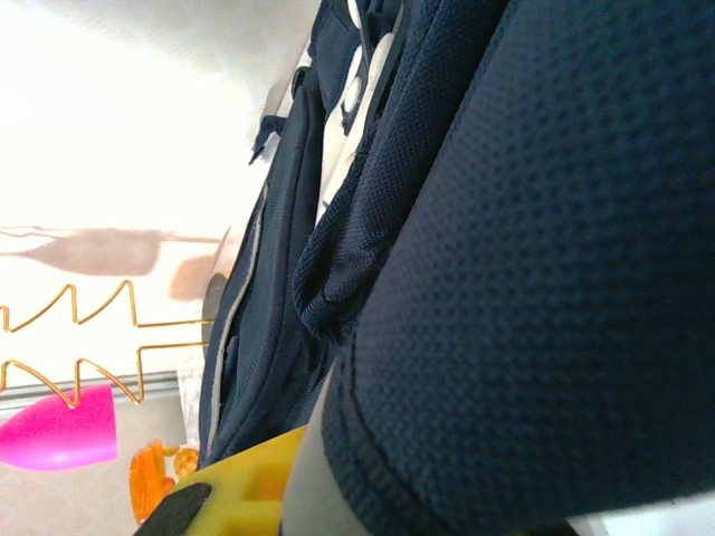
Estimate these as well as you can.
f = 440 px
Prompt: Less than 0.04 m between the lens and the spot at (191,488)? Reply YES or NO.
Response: NO

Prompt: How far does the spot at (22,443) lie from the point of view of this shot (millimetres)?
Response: ~430 mm

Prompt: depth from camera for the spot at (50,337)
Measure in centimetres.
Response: ~64.3 cm

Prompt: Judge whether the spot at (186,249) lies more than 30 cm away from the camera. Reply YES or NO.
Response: YES

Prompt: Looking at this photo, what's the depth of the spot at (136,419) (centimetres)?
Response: ~82.2 cm

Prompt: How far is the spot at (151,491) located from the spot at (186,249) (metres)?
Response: ~0.302 m

